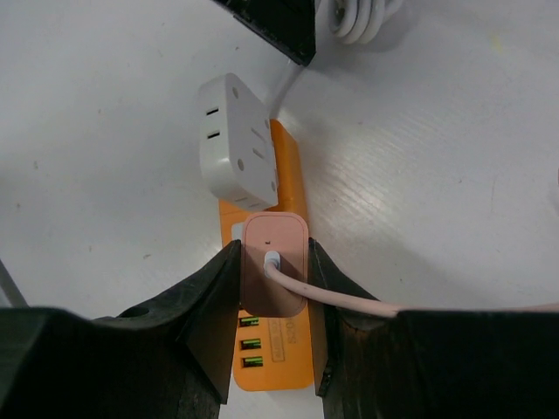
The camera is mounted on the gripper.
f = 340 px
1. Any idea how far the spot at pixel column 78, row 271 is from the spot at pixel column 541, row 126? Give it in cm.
34.5 centimeters
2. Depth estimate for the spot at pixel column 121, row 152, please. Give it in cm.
29.2 centimeters
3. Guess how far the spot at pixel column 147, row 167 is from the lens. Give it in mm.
280 millimeters
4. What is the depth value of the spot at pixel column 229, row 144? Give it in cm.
15.8 centimeters
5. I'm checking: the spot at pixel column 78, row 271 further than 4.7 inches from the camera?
yes
